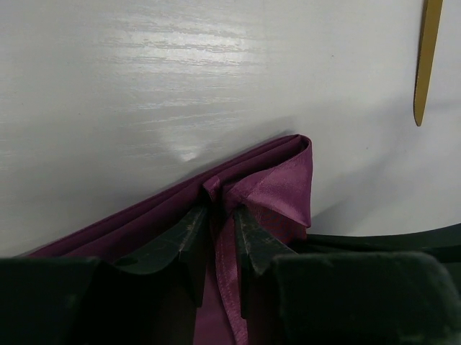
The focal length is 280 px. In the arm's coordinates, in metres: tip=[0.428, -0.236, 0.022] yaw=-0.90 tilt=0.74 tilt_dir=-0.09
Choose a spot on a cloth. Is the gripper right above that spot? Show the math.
Cloth: at (268, 179)
Where the gripper would land: (221, 207)
Gap right in the picture ≈ 0.023 m
Gap up in the picture ≈ 0.013 m
Picture right, in the arm's axes = (cos(yaw), sin(yaw)) = (cos(-0.90), sin(-0.90)) = (0.622, -0.783)
Picture up, in the arm's axes = (-sin(yaw), cos(yaw)) = (0.783, 0.622)
Move = gap right × picture right + gap up × picture up = 0.023 × (0.622, -0.783) + 0.013 × (0.783, 0.622) = (0.024, -0.010) m
New position = tip + move = (0.428, -0.236) + (0.024, -0.010) = (0.452, -0.246) m
Length of the move = √(0.024² + (-0.010)²) = 0.026 m
Lined up (within 0.02 m)? 0.026 ≥ 0.02, so no
